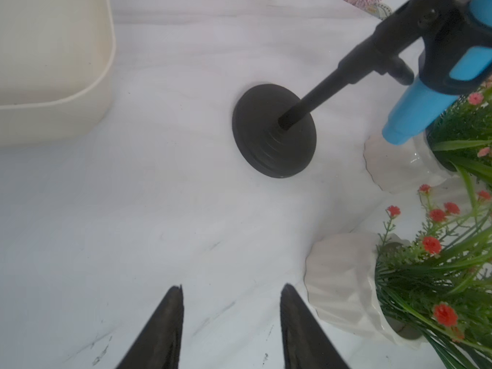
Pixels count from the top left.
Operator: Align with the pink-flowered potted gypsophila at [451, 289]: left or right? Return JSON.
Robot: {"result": "right"}
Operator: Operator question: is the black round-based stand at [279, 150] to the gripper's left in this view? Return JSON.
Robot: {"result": false}
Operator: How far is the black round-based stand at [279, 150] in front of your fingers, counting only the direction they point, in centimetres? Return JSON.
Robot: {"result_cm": 19.3}
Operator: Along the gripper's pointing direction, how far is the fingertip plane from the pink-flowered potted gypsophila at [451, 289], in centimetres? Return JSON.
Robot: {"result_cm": 4.7}
